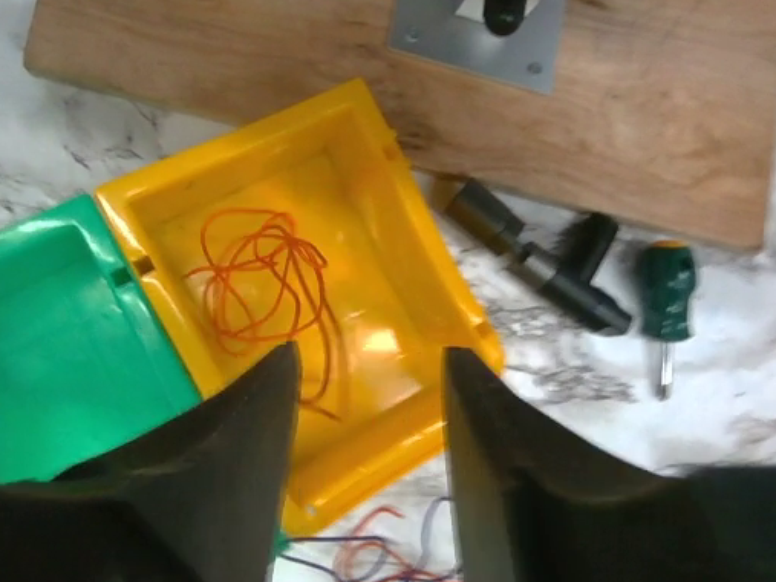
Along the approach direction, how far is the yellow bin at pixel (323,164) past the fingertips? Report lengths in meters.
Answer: 0.178 m or so.
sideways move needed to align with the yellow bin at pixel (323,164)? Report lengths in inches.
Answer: Something like 1.4 in left.
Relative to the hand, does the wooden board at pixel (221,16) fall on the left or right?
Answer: Left.
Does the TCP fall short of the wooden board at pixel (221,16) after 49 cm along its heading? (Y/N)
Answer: N
